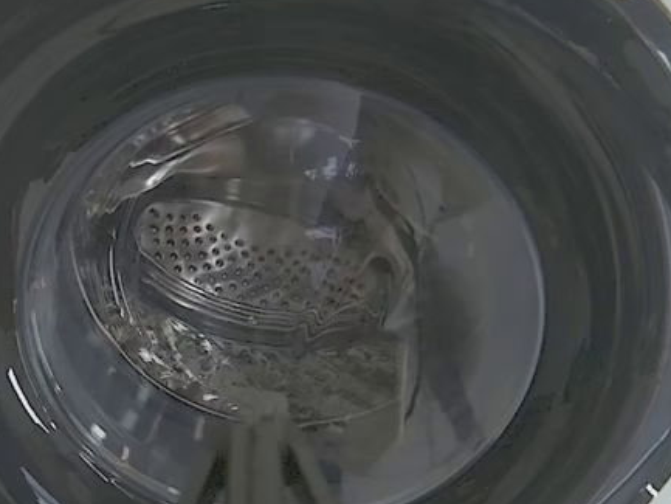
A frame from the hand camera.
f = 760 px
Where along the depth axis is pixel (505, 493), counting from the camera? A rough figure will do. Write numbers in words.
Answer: four hundred seventy-one millimetres
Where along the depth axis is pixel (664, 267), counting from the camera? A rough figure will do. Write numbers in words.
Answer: four hundred two millimetres
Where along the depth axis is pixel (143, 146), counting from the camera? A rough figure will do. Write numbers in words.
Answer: three hundred ninety-six millimetres
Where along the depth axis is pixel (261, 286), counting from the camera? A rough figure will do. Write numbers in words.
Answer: four hundred sixty-three millimetres
